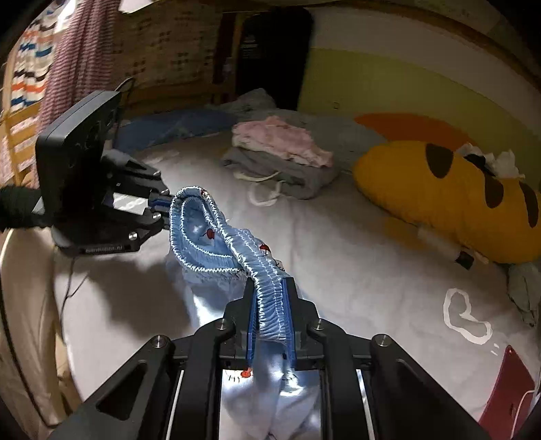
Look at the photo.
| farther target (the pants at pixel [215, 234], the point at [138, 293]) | the point at [138, 293] |
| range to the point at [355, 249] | 13.6in |
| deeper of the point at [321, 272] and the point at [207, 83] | the point at [207, 83] |
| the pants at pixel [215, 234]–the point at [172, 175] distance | 16.3in |
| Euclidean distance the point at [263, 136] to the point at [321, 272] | 14.2in |
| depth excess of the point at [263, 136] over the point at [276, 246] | 6.7in |
